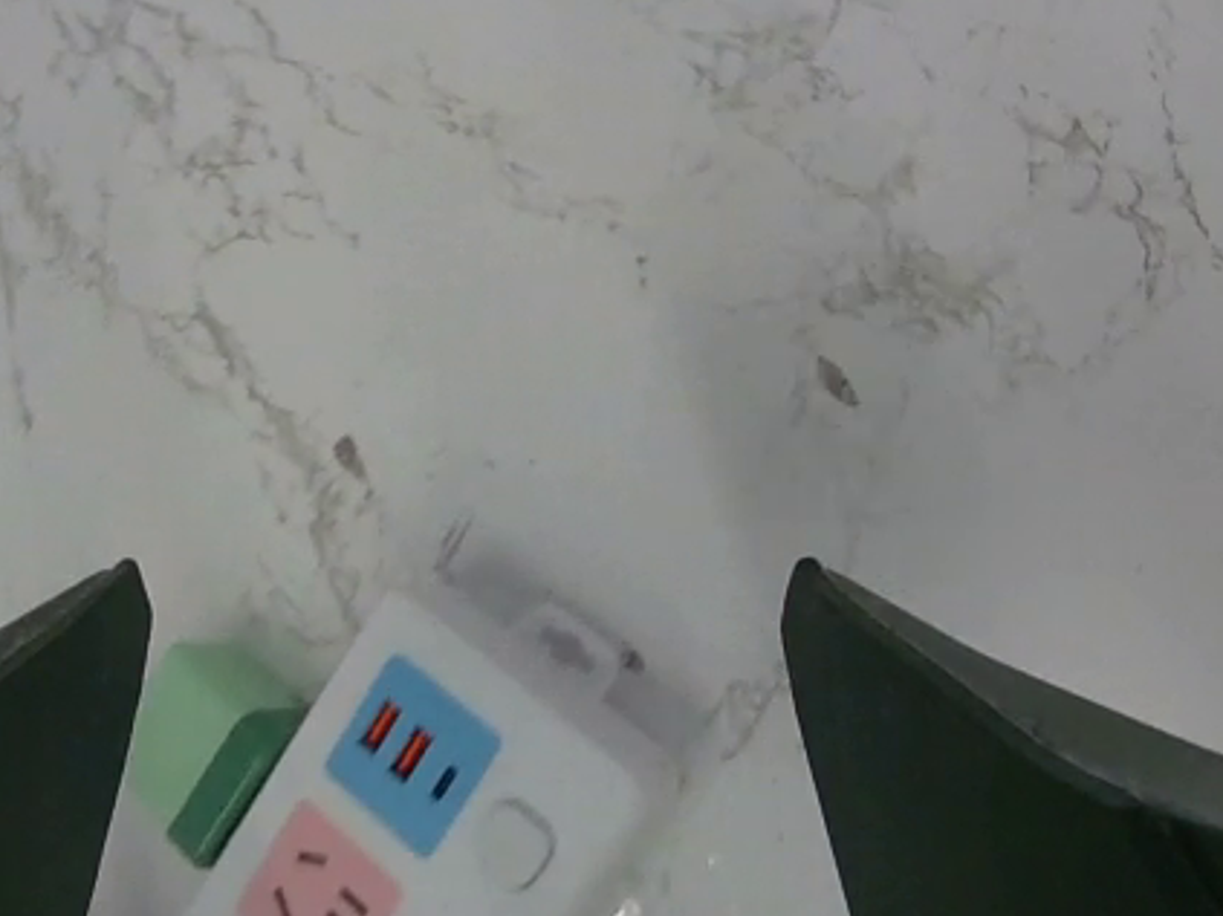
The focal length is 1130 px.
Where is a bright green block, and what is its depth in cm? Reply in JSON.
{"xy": [218, 741], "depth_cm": 28.2}
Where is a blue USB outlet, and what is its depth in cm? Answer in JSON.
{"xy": [417, 755], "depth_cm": 25.5}
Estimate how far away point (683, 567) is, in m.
0.268
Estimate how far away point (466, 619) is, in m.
0.264
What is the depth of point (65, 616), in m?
0.124
